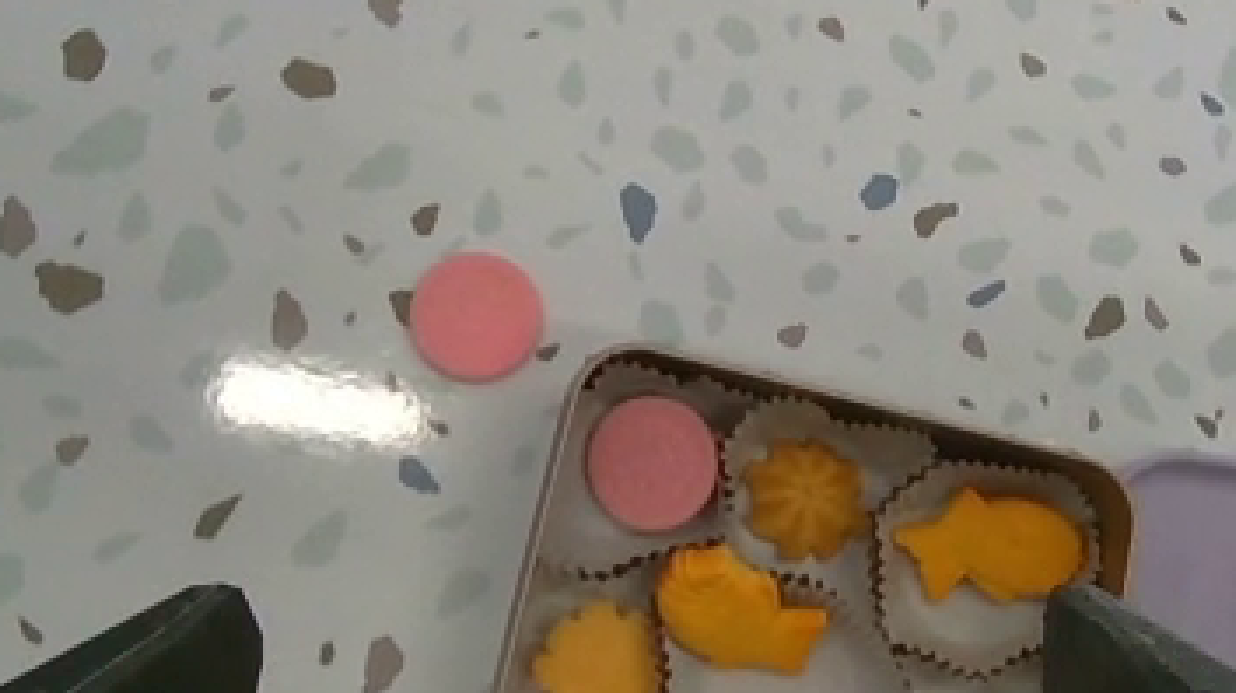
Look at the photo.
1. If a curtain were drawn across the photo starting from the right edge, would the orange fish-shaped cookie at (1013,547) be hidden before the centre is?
yes
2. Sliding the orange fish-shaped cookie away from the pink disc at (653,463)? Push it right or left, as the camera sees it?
right
